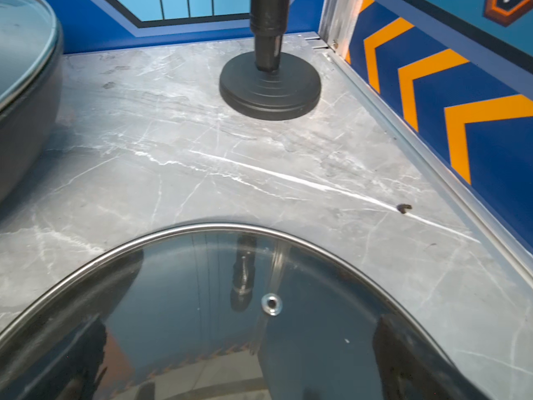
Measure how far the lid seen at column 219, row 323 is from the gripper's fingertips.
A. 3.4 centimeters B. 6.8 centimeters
B
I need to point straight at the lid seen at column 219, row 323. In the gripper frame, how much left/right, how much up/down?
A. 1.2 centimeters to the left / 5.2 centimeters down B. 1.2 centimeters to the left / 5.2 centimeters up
A
